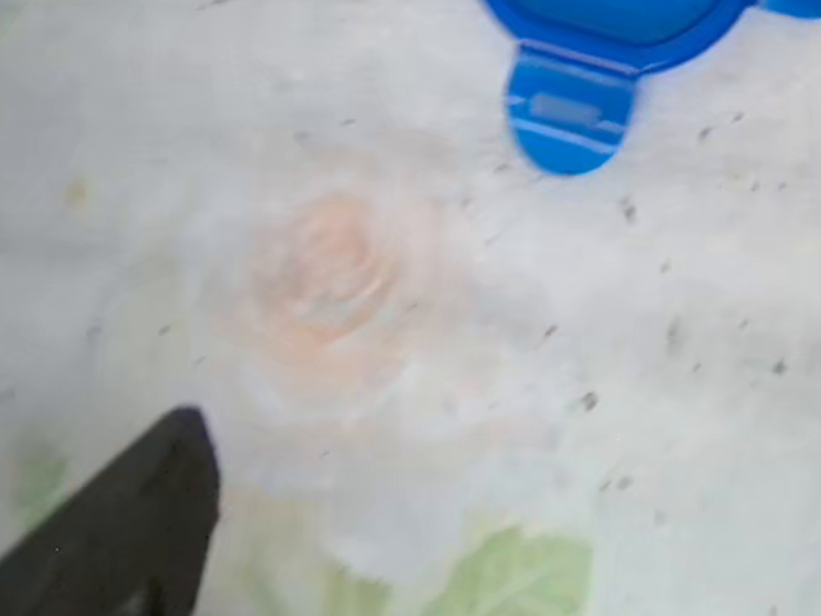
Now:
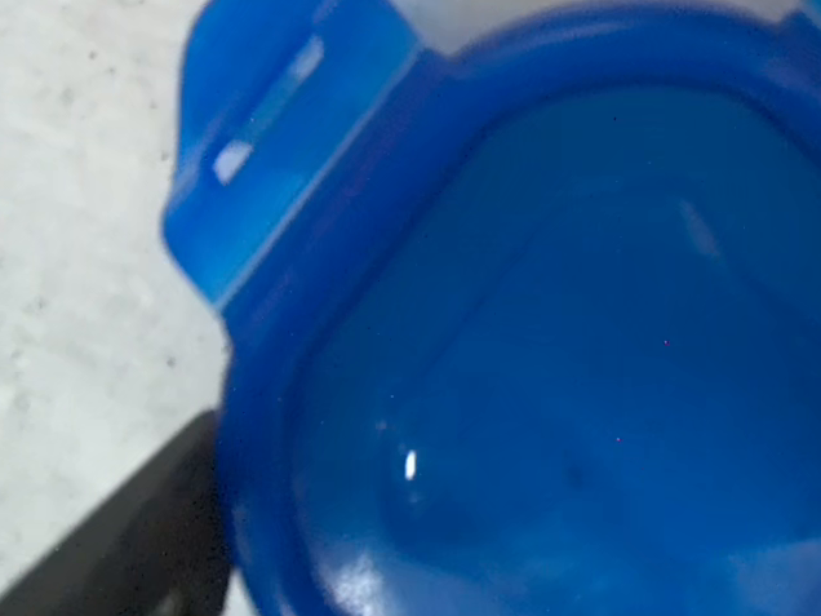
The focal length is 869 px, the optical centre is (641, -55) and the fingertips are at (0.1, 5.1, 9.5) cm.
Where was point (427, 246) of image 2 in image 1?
out of view
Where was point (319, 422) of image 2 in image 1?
out of view
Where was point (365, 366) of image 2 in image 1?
out of view
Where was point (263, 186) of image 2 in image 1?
out of view
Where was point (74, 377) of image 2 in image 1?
[413, 11]
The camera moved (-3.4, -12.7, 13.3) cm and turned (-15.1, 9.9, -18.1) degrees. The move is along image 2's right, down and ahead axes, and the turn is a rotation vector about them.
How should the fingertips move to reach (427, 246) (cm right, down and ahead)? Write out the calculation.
In image 1: out of view, so can't triangulate
Estimated depth ≈ 8.8 cm
Right of the camera ≈ -2.1 cm
Down from the camera ≈ 2.8 cm
Offset = (right, down, depth) − fingertips = (-2.1, 2.8, 8.8) − (0.1, 5.1, 9.5) = (-2.2, -2.3, -0.7) cm
Is that point where the fingertips would close? no
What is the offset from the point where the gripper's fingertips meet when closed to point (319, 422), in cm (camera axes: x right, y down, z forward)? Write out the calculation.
In image 1: out of view, so can't triangulate
Estimated depth ≈ 8.9 cm
Right of the camera ≈ -3.3 cm
Down from the camera ≈ 4.5 cm
Offset = (right, down, depth) − fingertips = (-3.3, 4.5, 8.9) − (0.1, 5.1, 9.5) = (-3.4, -0.6, -0.6) cm
Is that point where the fingertips would close? maybe
